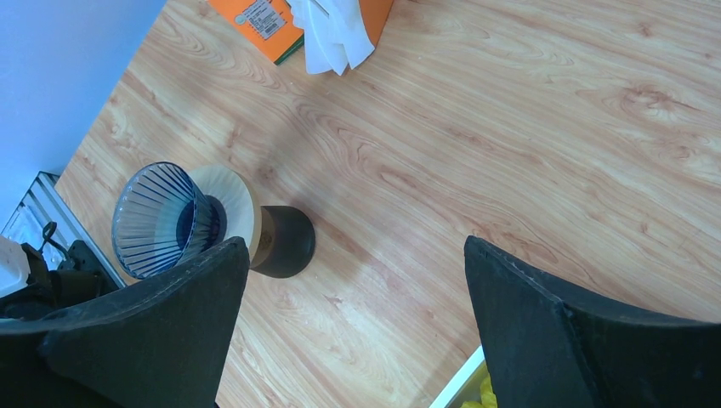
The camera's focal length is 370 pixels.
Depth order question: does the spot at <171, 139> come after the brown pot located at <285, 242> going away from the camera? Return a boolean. true
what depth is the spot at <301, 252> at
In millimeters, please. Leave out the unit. 428
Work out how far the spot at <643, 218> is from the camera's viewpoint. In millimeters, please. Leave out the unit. 326
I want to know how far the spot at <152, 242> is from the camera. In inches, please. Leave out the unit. 12.7
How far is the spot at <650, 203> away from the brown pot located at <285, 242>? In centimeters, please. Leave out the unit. 35.5
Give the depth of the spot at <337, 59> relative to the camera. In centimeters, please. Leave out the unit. 45.5
